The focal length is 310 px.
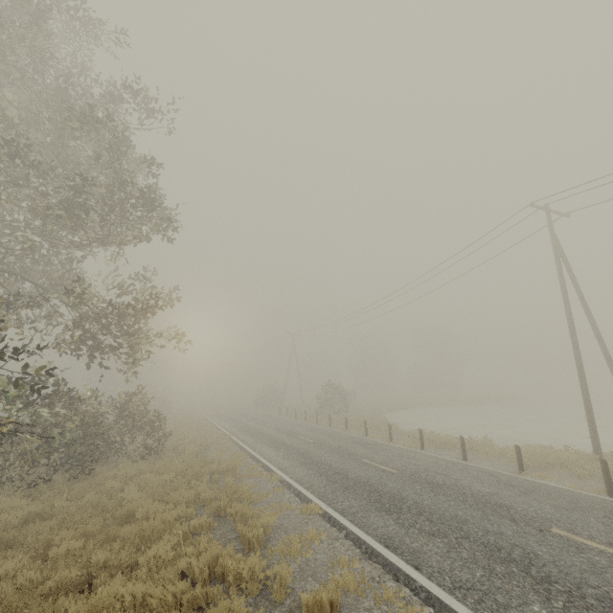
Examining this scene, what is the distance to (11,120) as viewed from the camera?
8.92m

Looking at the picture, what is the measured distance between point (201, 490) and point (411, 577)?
727 cm

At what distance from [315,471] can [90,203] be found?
11.9 m

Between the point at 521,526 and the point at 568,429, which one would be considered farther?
the point at 568,429

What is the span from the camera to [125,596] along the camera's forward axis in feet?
16.4

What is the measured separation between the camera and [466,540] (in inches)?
256

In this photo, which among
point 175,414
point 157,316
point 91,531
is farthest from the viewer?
point 157,316

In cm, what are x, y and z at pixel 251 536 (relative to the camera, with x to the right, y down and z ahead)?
(-124, 519, 690)

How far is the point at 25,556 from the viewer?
21.4ft

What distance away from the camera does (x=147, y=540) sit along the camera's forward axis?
7.22 m

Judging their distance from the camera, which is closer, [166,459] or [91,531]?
[91,531]

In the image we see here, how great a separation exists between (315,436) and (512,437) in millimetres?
13224

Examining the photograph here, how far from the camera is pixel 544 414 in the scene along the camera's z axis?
32.9 meters

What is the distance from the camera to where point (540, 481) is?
10258 millimetres

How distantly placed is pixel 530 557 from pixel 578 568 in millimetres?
706

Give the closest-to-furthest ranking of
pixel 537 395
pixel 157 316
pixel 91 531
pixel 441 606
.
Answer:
pixel 441 606 → pixel 91 531 → pixel 157 316 → pixel 537 395

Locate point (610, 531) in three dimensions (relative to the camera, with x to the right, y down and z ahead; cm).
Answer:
(658, 486, 663)

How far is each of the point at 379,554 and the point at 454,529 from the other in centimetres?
198

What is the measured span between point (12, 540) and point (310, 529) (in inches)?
274

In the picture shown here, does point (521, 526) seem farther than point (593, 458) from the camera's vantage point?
No

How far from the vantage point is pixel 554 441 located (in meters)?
18.9

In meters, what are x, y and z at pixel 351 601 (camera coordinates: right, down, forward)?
(0.77, 4.98, 5.18)
